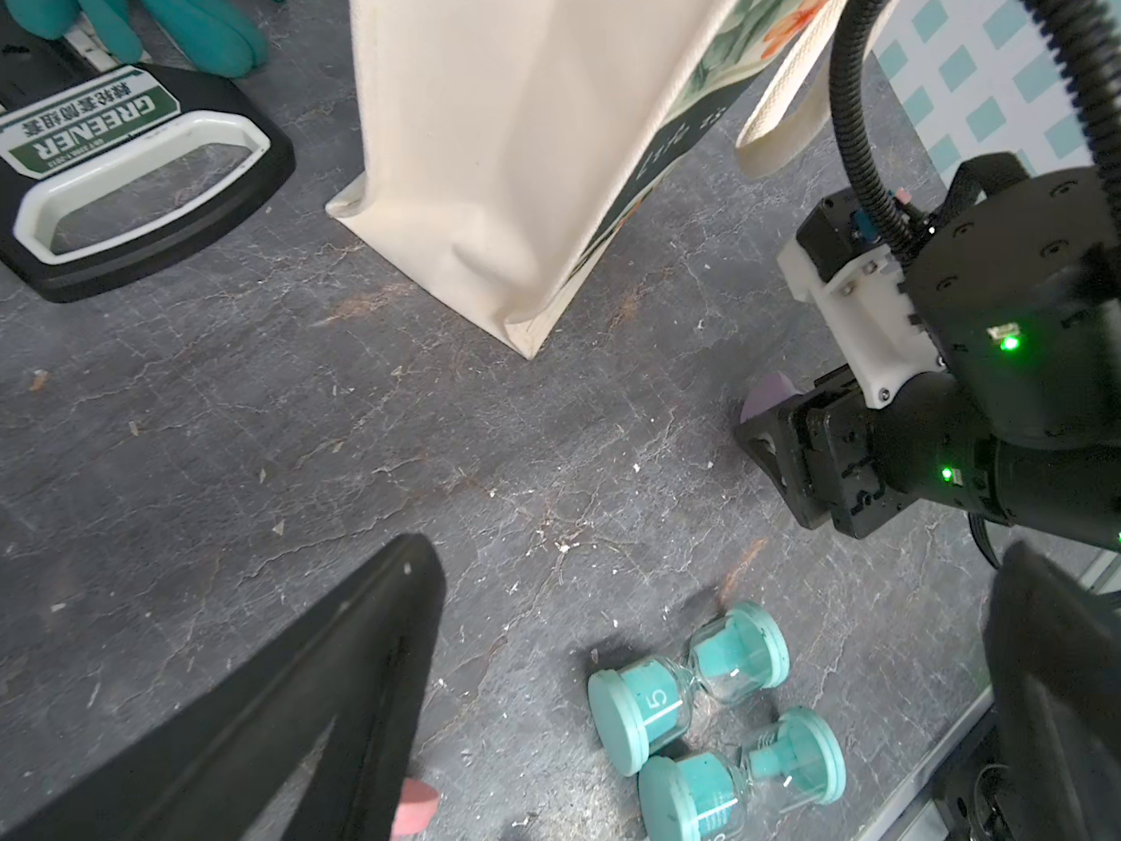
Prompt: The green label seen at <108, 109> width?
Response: I'd say 3.4cm.

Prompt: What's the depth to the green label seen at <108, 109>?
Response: About 26.3cm from the camera.

